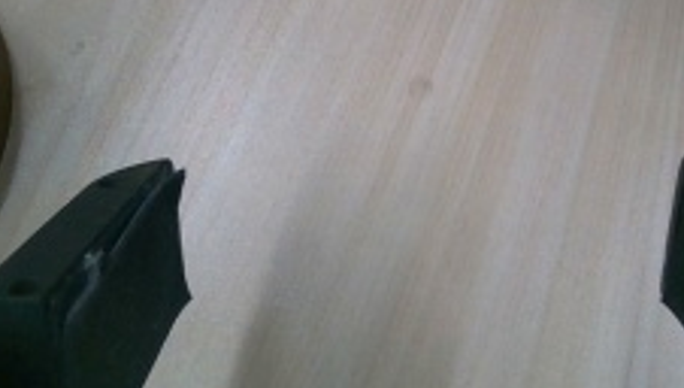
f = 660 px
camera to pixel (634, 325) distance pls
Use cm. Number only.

14.5

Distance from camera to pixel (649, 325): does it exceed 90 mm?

Yes

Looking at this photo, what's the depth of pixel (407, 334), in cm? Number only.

14.3

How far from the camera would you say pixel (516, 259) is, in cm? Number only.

14.8

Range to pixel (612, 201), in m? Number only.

0.154

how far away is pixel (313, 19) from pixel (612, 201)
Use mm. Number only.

86

